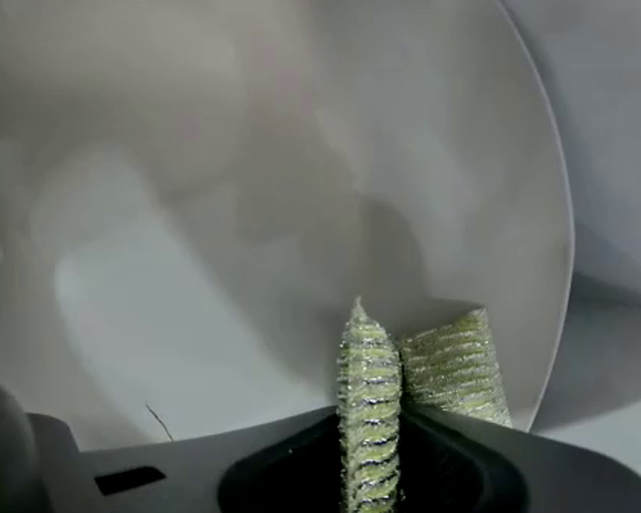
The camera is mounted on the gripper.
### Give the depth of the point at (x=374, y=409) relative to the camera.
7.3 cm

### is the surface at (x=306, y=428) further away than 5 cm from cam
yep

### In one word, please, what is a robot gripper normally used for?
Grasping

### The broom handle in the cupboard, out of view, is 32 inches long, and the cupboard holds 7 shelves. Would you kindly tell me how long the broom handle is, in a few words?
32 inches long

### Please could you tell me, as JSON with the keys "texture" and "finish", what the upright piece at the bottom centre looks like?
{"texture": "ridged", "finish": "glittery"}

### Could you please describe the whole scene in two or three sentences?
A smooth, pale surface with a curved edge fills most of the view, with soft shadows and a bright patch across it. Along the bottom are grey and black parts, with two ridged, glittery pieces rising from them. A plain grey-white area lies beyond the curved edge on the right.

